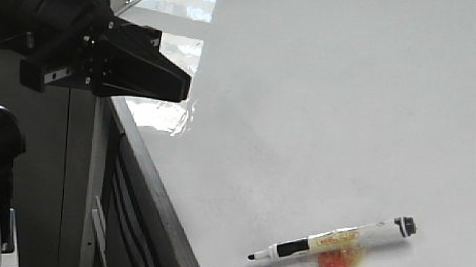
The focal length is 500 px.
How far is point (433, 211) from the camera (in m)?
0.396
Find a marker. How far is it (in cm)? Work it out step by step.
Position in the image: (382, 233)
Edge pixels: (248, 257), (415, 226)
Apparent span = √((415 − 248)² + (257 − 226)²) = 170 px
Real span ≈ 13.9 cm
Depth = focal length × real span / apparent span = 500 × 13.9 / 170 = 40.9 cm
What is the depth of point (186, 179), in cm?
56.7
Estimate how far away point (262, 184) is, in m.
0.505
